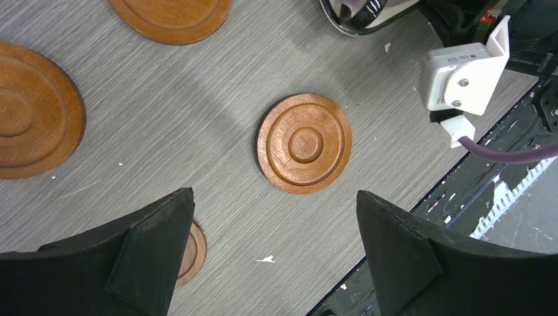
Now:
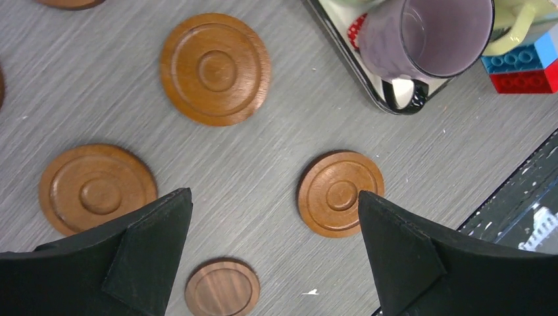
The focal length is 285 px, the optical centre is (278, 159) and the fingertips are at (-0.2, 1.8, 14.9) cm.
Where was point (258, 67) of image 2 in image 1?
out of view
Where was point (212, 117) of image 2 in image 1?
[161, 30]
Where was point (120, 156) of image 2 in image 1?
[36, 62]
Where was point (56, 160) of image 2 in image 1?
out of view
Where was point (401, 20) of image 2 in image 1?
out of view
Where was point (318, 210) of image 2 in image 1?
[279, 160]
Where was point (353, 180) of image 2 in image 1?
[318, 129]
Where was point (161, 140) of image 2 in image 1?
[94, 52]
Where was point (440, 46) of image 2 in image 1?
out of view
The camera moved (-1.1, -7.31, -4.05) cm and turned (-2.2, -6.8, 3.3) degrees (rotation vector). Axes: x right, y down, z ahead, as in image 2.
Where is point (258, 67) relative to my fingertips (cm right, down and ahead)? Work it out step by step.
Same point in image 1: out of view, so can't triangulate
Depth by eye: about 29.0 cm
Right of the camera = (x - centre x) * depth / focal length = (258 - 278) * 29.0 / 285 = -2.0 cm
Down from the camera = (y - centre y) * depth / focal length = (67 - 159) * 29.0 / 285 = -9.4 cm
From the fingertips = (right, down, depth) - fingertips = (-2.0, -9.4, 29.0) - (-0.2, 1.8, 14.9) = (-1.8, -11.2, 14.1) cm
Would the fingertips close on that exact spot? no
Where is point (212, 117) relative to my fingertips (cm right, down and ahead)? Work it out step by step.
Same point in image 1: (161, 30)
Lens distortion: small
Without the rotation = (161, 30) rotated by (2.2, 6.8, -3.3) degrees = (190, 28)
Parallax in y = 28 - 117 = -89 px
Pixels from centre = 28 - 159 = -131 px
Depth = (focal length * move down - pixels from centre * move ahead) / parallax = (285 * (-7.31) - (-131) * (-4.05)) / (-89) = (-2083.35 - 530.55) / (-89) = -2613.9 / (-89) = 29.4 cm
Right of the camera = (x - centre x) * depth / focal length = (212 - 278) * 29.4 / 285 = -6.8 cm
Down from the camera = (y - centre y) * depth / focal length = (117 - 159) * 29.4 / 285 = -4.3 cm
From the fingertips = (right, down, depth) - fingertips = (-6.8, -4.3, 29.4) - (-0.2, 1.8, 14.9) = (-6.6, -6.1, 14.5) cm
Would the fingertips close on that exact spot? no
